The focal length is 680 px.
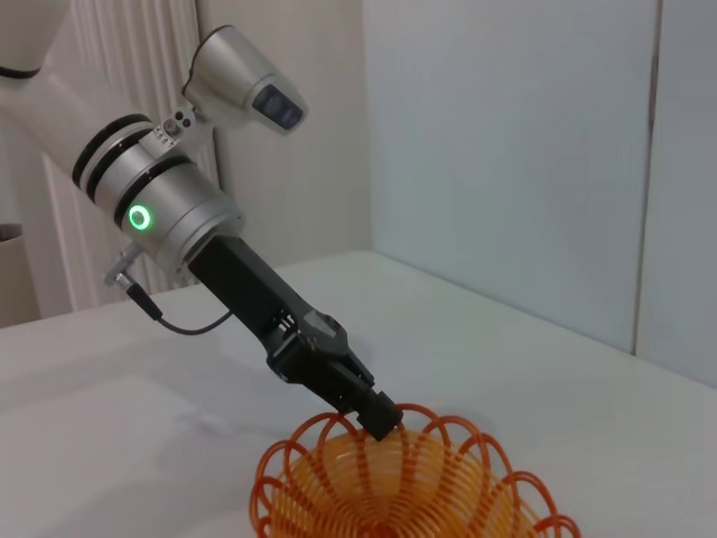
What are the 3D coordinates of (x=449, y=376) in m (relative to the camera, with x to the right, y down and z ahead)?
(0.068, 0.086, 0.554)

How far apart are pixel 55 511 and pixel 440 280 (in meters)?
0.474

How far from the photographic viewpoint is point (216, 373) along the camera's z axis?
1.897 feet

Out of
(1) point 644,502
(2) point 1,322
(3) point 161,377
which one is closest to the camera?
(1) point 644,502

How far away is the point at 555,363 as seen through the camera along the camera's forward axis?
569 millimetres

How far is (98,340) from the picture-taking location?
656mm

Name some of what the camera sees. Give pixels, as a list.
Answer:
- basket [415,493]

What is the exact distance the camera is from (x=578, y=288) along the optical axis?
0.596 m

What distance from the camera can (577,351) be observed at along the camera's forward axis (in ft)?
1.922

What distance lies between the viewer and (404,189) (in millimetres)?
811

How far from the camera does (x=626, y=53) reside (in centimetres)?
51.3

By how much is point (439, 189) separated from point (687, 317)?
30.0cm

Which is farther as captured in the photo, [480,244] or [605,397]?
[480,244]

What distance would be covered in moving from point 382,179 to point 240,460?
0.481 meters

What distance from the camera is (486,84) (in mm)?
648

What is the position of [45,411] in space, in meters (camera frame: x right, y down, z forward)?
(-0.248, 0.109, 0.530)

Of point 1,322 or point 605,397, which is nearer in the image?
point 605,397

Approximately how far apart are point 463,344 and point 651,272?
0.168 m
